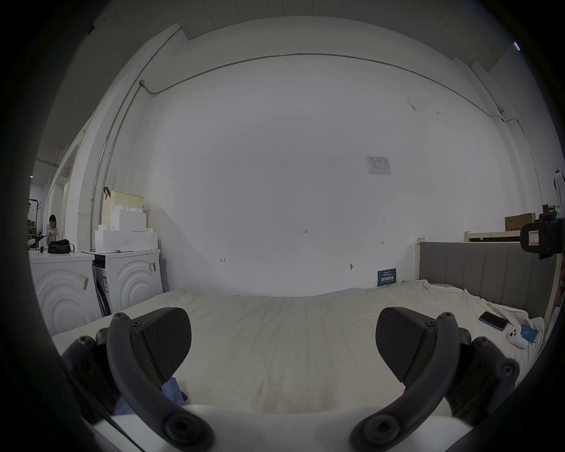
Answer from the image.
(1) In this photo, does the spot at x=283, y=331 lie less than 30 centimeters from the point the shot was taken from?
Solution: no
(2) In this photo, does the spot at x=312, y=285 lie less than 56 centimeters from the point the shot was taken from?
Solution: no
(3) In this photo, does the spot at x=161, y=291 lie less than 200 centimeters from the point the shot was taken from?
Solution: yes
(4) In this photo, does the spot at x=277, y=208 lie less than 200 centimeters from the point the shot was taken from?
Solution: yes
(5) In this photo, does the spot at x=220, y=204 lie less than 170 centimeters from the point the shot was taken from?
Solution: yes
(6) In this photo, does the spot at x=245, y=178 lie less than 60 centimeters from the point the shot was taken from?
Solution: no
